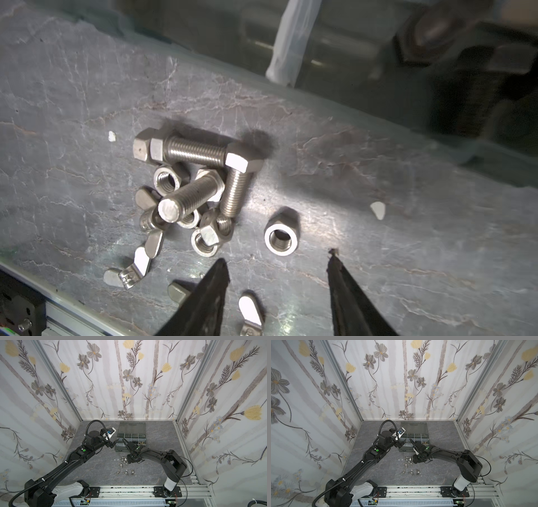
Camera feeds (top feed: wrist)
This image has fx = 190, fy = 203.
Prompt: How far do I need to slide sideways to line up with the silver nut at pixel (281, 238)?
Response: Just about 0.2 inches to the right.

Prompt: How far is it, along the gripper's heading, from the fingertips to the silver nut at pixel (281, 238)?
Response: 1.8 inches forward.

